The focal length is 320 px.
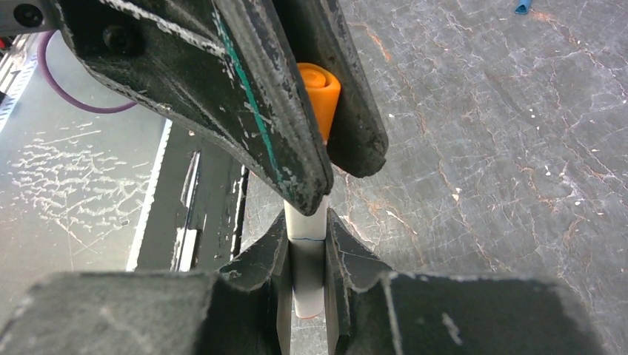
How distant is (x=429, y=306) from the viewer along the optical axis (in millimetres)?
32

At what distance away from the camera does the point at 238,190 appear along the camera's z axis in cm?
35.3

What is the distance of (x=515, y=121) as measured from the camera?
302mm

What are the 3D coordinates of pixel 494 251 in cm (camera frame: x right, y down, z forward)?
(14.8, 5.9, 25.9)

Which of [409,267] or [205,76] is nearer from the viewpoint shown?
[205,76]

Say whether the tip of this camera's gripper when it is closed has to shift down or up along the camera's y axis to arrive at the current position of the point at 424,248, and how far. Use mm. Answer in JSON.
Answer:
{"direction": "down", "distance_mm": 44}

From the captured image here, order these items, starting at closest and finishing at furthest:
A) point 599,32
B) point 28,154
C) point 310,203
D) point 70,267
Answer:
point 310,203
point 599,32
point 70,267
point 28,154

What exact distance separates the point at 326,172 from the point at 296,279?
2.59 inches

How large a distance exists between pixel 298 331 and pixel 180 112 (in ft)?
0.794

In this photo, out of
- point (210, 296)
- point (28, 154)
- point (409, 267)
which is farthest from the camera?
point (28, 154)

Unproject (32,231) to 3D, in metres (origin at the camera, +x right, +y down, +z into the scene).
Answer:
(-0.361, 0.068, 0.409)

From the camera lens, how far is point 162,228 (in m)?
0.354

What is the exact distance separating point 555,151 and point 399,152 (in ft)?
0.440

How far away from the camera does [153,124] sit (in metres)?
0.435

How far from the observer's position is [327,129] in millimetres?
75

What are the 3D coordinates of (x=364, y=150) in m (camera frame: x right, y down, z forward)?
(0.012, -0.007, 0.075)

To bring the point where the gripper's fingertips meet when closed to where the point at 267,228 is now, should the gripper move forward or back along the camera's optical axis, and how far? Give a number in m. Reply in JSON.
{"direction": "forward", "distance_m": 0.174}

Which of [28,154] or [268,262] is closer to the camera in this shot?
[268,262]

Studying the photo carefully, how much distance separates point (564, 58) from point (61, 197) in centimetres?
61.3

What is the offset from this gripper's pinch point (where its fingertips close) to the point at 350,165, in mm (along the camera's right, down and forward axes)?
(11, -20, -69)

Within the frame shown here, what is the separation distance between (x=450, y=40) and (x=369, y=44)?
0.093 meters

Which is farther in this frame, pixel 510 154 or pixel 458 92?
pixel 458 92

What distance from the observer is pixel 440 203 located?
0.287 m

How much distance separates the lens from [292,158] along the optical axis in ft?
0.209

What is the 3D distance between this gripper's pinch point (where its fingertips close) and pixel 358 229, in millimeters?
157

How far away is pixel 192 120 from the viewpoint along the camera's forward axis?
81mm

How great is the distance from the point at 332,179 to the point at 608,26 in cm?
41.6
